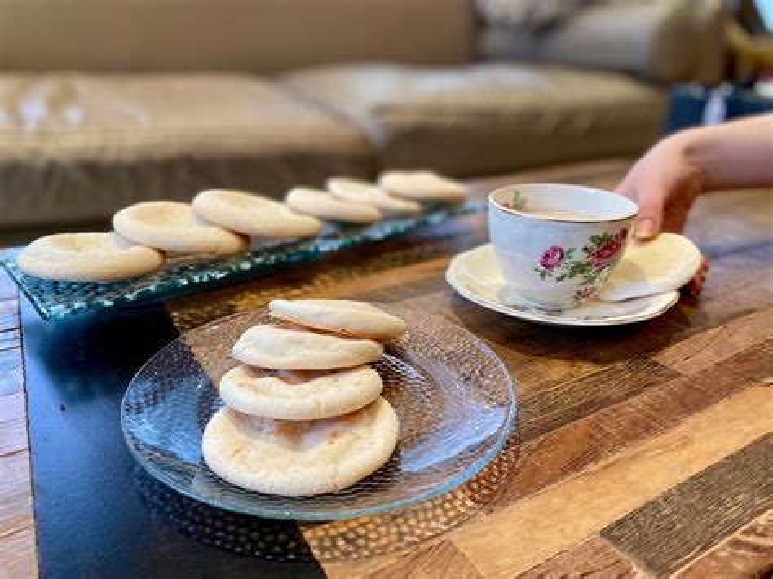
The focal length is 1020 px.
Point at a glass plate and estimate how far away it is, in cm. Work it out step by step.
Position in the image: (415, 384)
Opposite edges: (121, 423), (512, 413)
Size in pixels = sqrt((512 - 121)^2 + (423 - 413)^2) = 391 px
Actual size: about 20.9 cm
Depth = focal length * actual size / size in pixels = 1020 * 20.9 / 391 = 54.5 cm
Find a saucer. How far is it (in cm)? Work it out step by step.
Position in the image: (504, 300)
Opposite edges: (446, 276), (664, 312)
Size in pixels = sqrt((664 - 446)^2 + (312 - 276)^2) = 221 px
Actual size: about 14.7 cm
Depth = focal length * actual size / size in pixels = 1020 * 14.7 / 221 = 67.8 cm
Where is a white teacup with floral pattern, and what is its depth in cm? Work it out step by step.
Position in the image: (558, 240)
Opposite edges: (493, 243), (630, 235)
Size in pixels = sqrt((630 - 493)^2 + (243 - 235)^2) = 137 px
Actual size: about 8.5 cm
Depth = focal length * actual size / size in pixels = 1020 * 8.5 / 137 = 63.3 cm
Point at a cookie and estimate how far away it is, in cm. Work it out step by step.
Position in the image: (300, 449)
Opposite edges: (204, 455), (395, 444)
Size in pixels = sqrt((395 - 204)^2 + (455 - 444)^2) = 191 px
Actual size: about 9.4 cm
Depth = focal length * actual size / size in pixels = 1020 * 9.4 / 191 = 50.2 cm
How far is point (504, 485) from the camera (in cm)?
51.3
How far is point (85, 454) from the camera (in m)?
0.53
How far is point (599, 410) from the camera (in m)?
0.57
